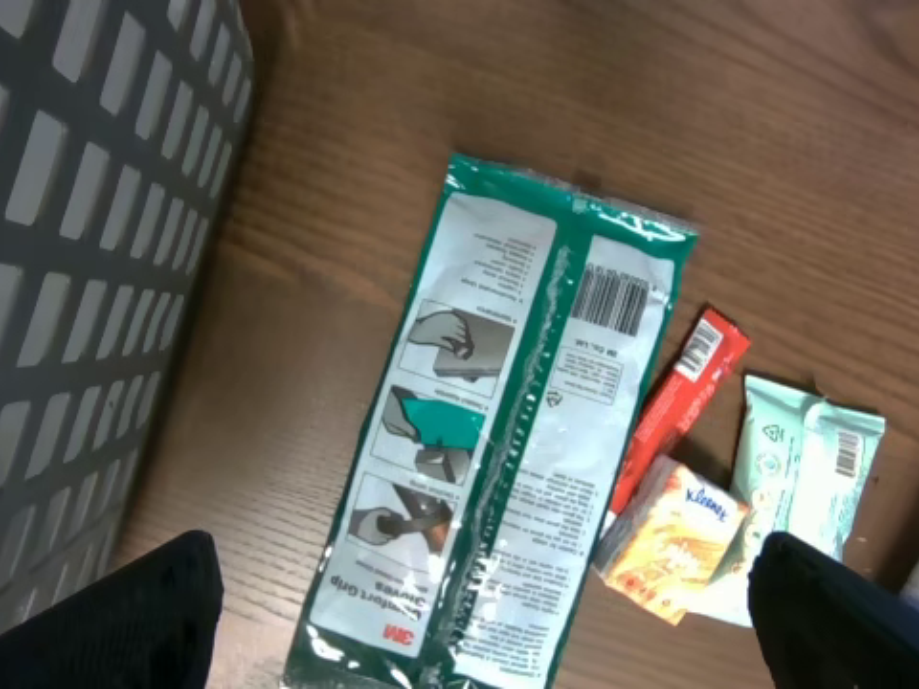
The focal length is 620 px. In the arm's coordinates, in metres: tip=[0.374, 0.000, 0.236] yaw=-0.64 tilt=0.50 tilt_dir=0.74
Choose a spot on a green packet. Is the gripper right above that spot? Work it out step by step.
Green packet: pixel (443, 600)
Going straight down, the gripper lands at: (434, 424)
Error right in the picture ≈ 0.006 m
Error up in the picture ≈ -0.090 m
Picture right, in the arm's axes = (cos(yaw), sin(yaw)) = (cos(-0.64), sin(-0.64)) = (0.802, -0.597)
Picture up, in the arm's axes = (-sin(yaw), cos(yaw)) = (0.597, 0.802)
Move = error right × picture right + error up × picture up = 0.006 × (0.802, -0.597) + (-0.090) × (0.597, 0.802) = (-0.049, -0.076) m
New position = tip + move = (0.374, 0.000) + (-0.049, -0.076) = (0.325, -0.076) m
Length of the move = √((-0.049)² + (-0.076)²) = 0.090 m
Lined up (within 0.02 m)? 0.090 ≥ 0.02, so no
